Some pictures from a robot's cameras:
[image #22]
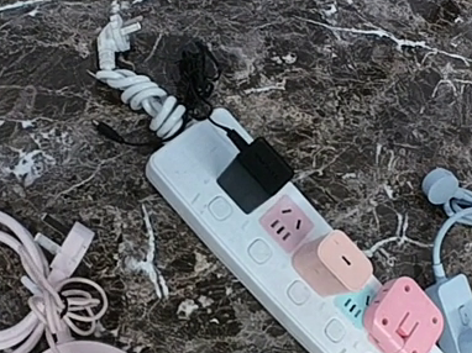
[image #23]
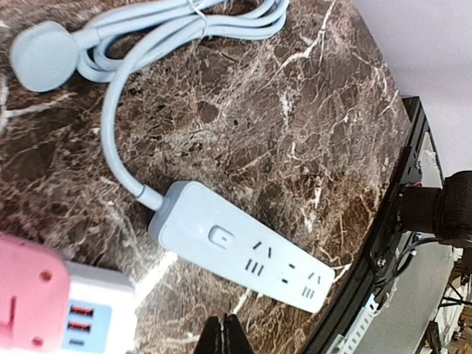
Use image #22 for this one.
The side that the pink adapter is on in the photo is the right.
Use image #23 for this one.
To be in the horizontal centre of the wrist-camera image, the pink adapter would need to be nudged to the right.
